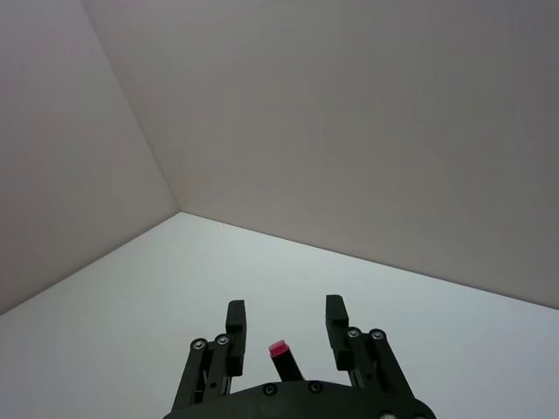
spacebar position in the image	not in view
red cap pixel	(278, 350)
